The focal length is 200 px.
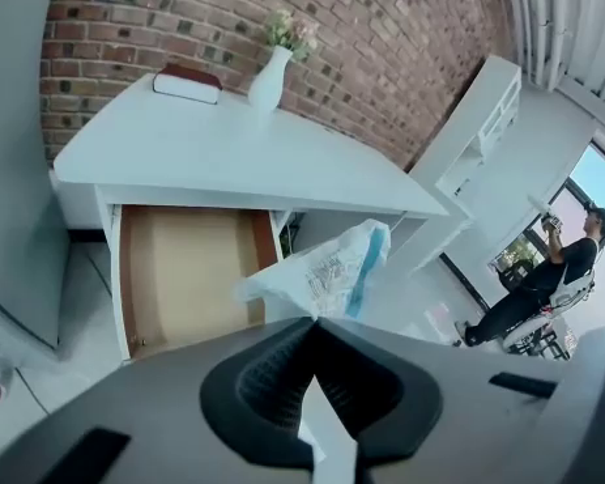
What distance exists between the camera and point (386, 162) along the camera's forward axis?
98.7 cm

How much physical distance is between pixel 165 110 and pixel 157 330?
439 millimetres

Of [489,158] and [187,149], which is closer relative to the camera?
[187,149]

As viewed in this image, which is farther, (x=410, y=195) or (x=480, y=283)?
(x=480, y=283)

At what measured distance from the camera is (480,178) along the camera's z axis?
190.7 cm

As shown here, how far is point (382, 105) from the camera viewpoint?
96.5 cm

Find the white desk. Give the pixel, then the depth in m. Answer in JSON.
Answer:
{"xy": [228, 158], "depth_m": 0.301}

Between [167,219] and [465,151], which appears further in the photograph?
[465,151]

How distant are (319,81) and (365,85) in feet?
0.937

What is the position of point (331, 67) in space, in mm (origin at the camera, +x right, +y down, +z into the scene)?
(119, -776, 684)

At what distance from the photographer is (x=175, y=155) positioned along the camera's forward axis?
24.6cm

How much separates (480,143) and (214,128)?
6.709ft

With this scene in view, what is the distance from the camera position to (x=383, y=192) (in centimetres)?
57.7

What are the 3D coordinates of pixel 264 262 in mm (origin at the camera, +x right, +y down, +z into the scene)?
(-89, 48, 463)

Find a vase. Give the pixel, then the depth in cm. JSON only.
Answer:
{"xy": [269, 81], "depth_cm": 51.2}

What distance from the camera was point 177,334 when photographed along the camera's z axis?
14.12 inches

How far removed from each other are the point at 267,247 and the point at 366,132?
106.0 centimetres

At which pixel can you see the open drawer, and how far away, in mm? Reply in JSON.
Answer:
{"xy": [178, 271], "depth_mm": 395}

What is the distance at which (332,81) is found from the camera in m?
0.746

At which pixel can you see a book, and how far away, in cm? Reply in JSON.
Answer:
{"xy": [186, 84], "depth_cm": 35.2}

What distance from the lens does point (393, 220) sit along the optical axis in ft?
2.491
